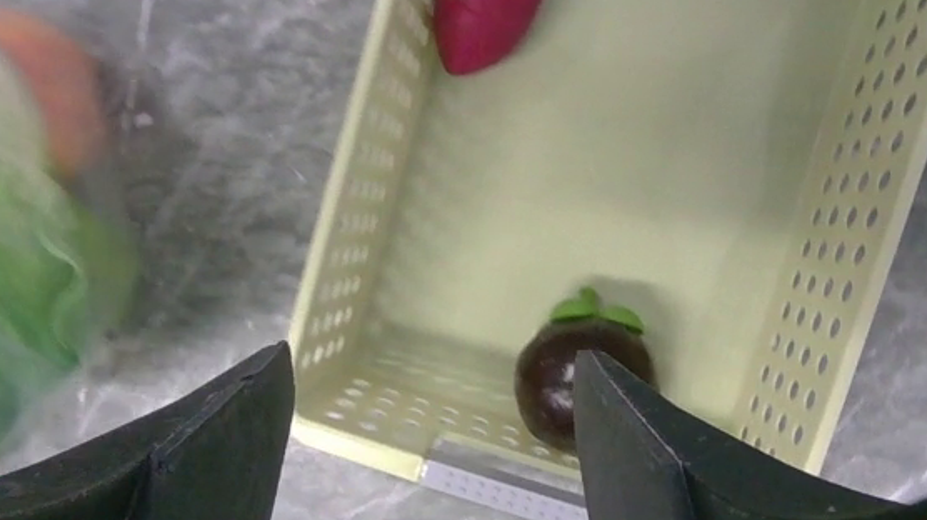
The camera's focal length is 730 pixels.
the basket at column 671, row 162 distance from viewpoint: 349 millimeters
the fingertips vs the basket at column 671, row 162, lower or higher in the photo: Lower
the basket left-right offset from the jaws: Right: 106 millimeters
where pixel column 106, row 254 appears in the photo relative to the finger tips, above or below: Above
